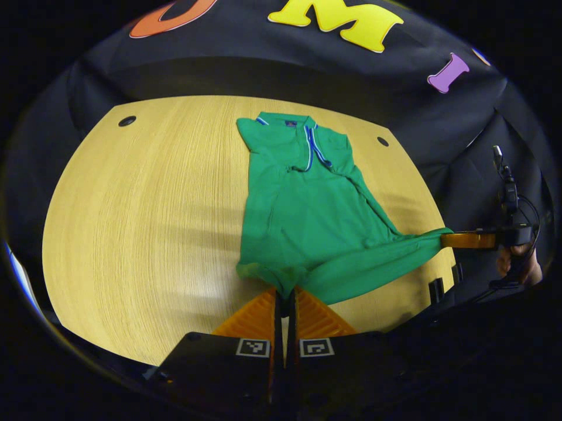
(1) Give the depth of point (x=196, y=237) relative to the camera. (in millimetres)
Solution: About 251 mm
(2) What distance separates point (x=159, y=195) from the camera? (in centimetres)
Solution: About 25.6 cm
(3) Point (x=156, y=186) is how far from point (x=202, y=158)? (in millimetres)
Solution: About 99 mm
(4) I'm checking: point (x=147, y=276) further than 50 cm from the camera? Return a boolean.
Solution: False
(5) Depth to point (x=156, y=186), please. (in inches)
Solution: About 10.2 in
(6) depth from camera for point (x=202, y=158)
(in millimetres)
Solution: About 306 mm
